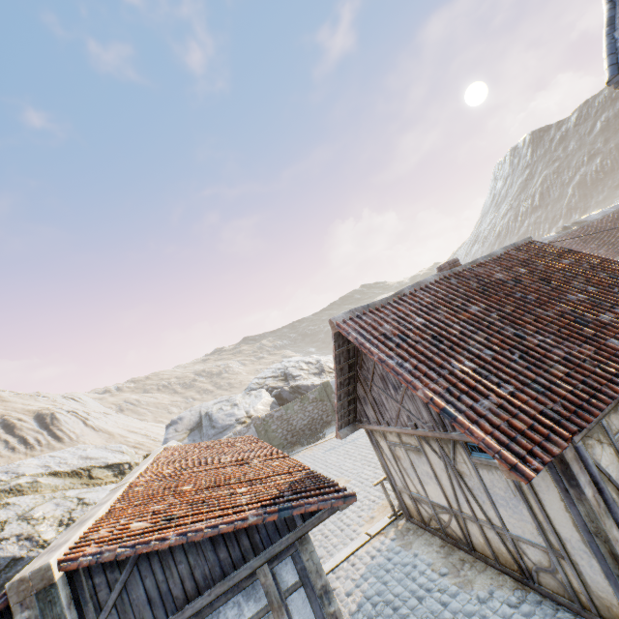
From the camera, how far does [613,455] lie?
4.53 metres

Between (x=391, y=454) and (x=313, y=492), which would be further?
(x=391, y=454)

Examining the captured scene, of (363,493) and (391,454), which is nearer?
(391,454)

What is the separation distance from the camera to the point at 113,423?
1815 inches

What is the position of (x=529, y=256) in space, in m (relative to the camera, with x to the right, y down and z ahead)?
(6.38, -1.53, 8.97)

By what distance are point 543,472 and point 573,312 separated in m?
3.74

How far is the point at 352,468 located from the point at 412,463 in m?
7.59

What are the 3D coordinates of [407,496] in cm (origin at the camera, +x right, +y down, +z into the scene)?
(274, 523, 865)

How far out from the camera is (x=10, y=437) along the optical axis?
3566 cm

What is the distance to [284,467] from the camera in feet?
25.5

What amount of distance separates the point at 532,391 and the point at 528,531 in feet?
8.23

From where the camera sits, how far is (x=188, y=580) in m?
4.30

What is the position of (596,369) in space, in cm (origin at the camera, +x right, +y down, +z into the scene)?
(480, 101, 518)

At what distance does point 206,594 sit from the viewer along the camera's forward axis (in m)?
4.27

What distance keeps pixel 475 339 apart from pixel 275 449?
24.9ft

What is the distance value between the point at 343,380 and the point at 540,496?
4.40m

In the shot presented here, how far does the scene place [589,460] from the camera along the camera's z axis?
431 centimetres

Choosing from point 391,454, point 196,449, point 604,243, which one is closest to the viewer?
point 391,454

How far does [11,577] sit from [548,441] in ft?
57.9

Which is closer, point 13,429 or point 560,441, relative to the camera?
point 560,441

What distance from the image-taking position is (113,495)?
21.8 ft

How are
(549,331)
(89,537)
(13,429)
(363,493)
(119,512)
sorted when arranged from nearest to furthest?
(89,537) < (119,512) < (549,331) < (363,493) < (13,429)

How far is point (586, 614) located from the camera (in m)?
4.80
